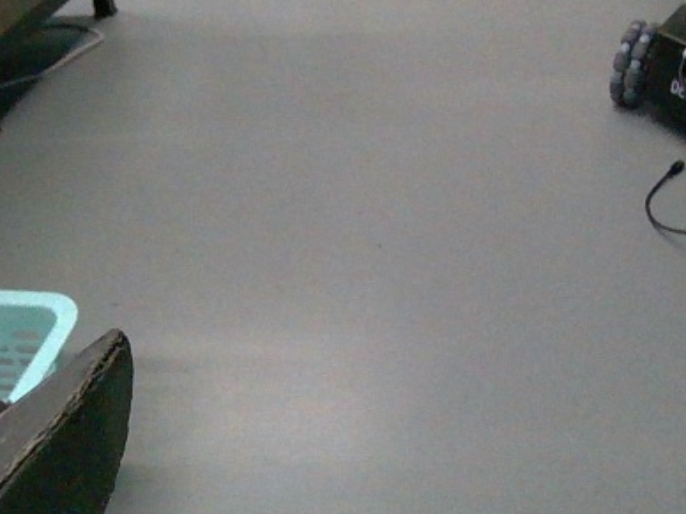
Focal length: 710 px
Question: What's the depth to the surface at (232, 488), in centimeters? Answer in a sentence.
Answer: The surface at (232, 488) appears at a camera distance of 67.6 cm.

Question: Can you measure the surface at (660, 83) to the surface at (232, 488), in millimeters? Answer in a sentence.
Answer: The distance from the surface at (660, 83) to the surface at (232, 488) is 882 mm.

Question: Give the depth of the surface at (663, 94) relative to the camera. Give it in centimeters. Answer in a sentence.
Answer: The surface at (663, 94) lies at roughly 108.6 cm from the camera.

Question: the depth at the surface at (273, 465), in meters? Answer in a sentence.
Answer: The distance between the lens and the surface at (273, 465) is 0.692 m.

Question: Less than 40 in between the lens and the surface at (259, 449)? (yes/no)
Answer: yes

